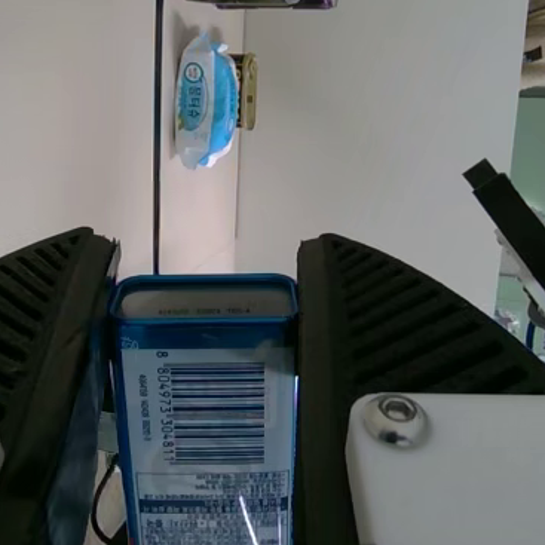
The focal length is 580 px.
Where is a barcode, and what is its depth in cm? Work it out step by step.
Pixel: (219, 397)
Opposite edges: (173, 414), (265, 414)
Apparent span = 265 - 173 = 92 px
True span: about 1.8 cm
Depth = focal length * true span / apparent span = 580 * 1.8 / 92 = 11.3 cm
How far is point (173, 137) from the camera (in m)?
0.652
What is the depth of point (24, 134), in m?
0.401
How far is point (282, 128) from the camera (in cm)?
87.7
